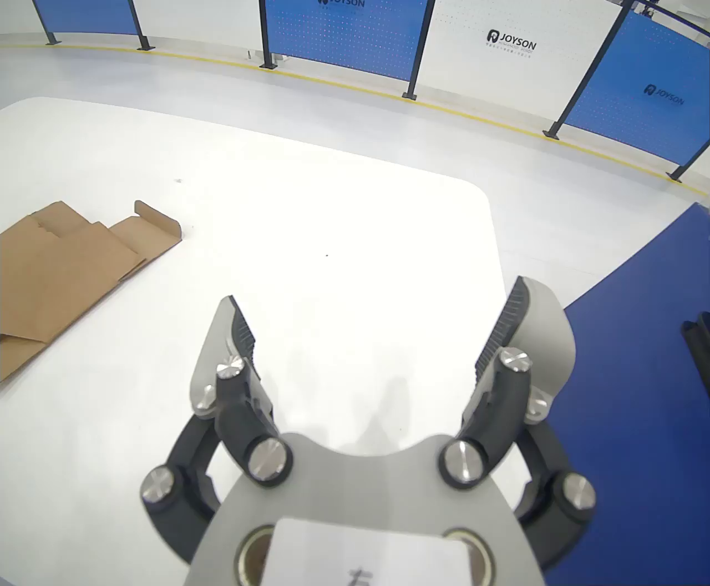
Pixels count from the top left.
Prompt: Tell me the distance from the viewpoint to pixel (134, 284).
Response: 26.4 cm

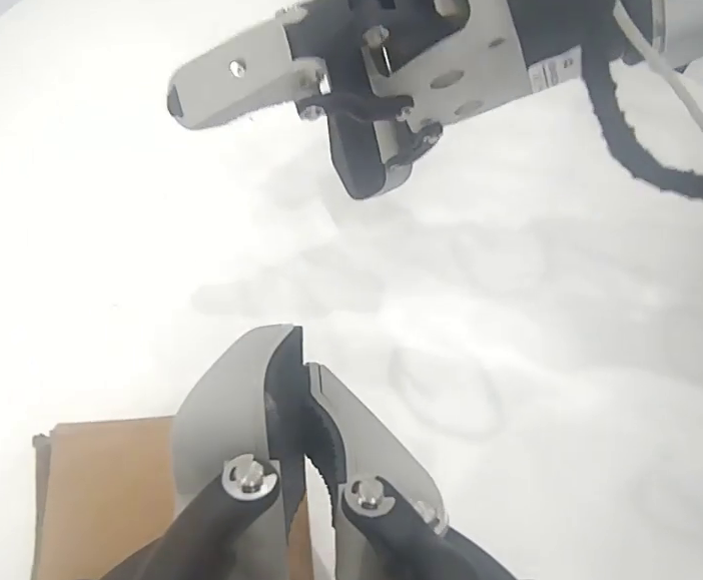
Prompt: Tell me the distance from the viewpoint to pixel (300, 53).
Response: 16.3 cm

